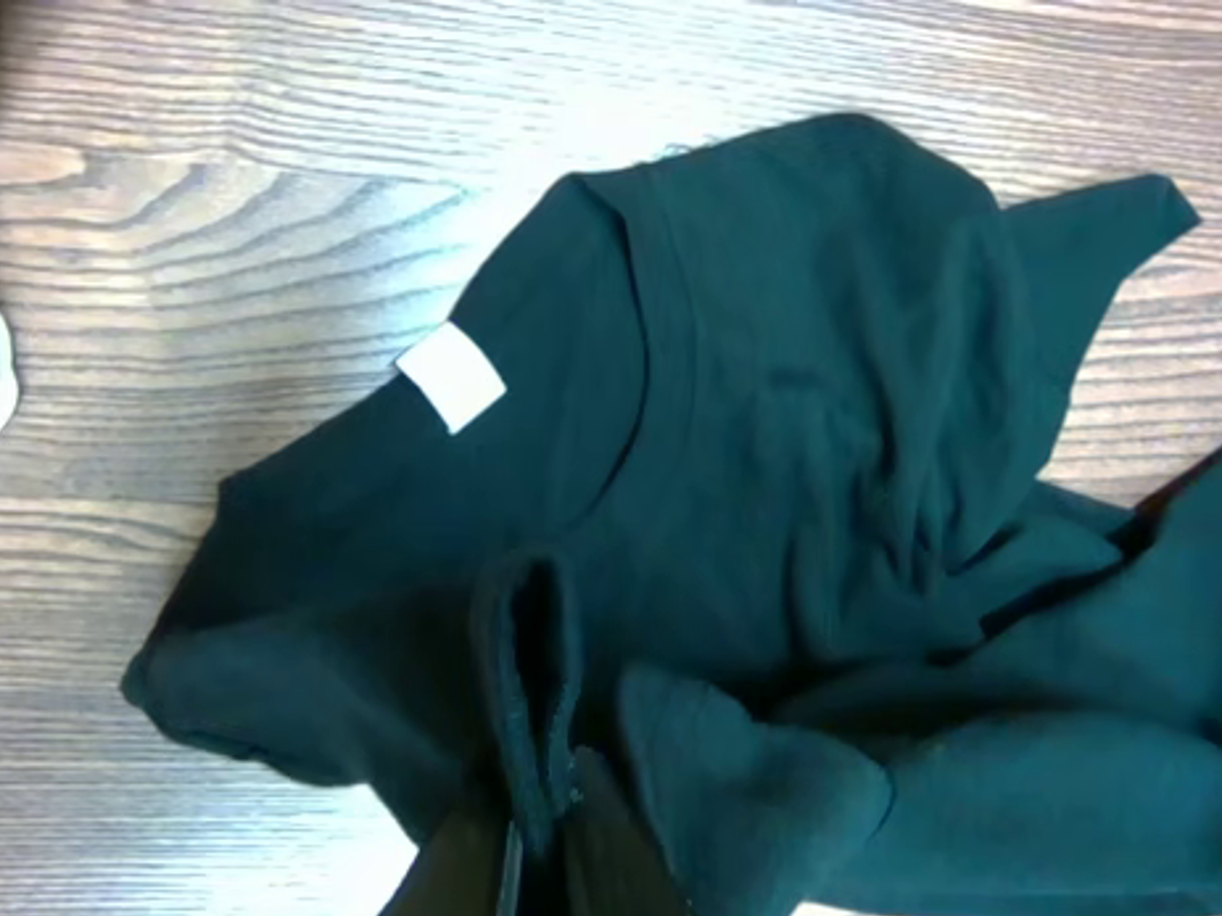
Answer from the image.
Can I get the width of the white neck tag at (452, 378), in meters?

0.035

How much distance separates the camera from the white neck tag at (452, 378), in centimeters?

31.7

